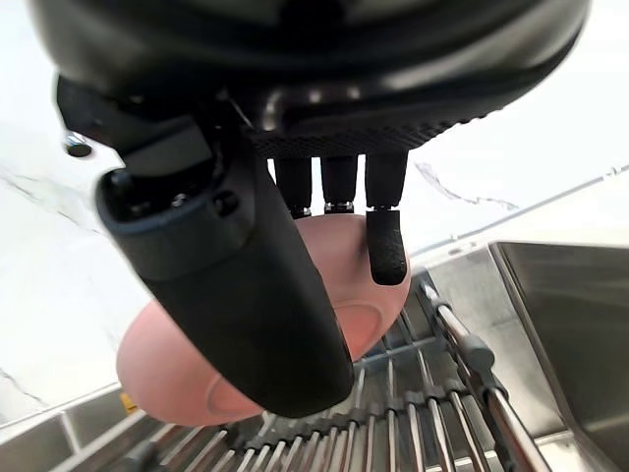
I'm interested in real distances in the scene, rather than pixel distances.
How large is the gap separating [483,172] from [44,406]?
1.063m

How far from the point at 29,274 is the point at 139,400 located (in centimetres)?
83.0

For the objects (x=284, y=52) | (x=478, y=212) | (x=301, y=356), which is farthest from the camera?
(x=478, y=212)

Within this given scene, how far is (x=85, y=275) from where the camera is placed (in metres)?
0.654

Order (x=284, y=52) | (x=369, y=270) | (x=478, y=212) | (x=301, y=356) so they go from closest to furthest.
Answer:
(x=284, y=52)
(x=301, y=356)
(x=369, y=270)
(x=478, y=212)

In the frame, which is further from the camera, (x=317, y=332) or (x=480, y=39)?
(x=317, y=332)

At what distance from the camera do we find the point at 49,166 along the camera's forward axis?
666mm

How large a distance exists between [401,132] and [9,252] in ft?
3.322

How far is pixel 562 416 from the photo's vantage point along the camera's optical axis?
0.272 meters

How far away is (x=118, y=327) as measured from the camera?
634mm

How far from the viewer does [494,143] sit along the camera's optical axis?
44.3cm

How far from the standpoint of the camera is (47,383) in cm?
69.1

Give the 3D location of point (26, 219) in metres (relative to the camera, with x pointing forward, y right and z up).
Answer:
(0.694, -0.697, 0.053)

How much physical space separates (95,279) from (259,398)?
74.3 centimetres

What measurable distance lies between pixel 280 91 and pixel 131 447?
28.5cm

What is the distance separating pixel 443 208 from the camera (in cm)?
46.2

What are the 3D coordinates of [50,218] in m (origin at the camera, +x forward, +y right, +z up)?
(0.674, -0.616, 0.053)

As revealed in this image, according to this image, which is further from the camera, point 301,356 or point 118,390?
point 118,390

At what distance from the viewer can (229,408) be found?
0.533ft

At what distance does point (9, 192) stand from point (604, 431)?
111.4 cm

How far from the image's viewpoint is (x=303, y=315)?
0.067 meters

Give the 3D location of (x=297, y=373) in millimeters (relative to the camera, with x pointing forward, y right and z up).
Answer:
(73, -6, -32)

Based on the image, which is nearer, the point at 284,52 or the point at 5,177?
the point at 284,52
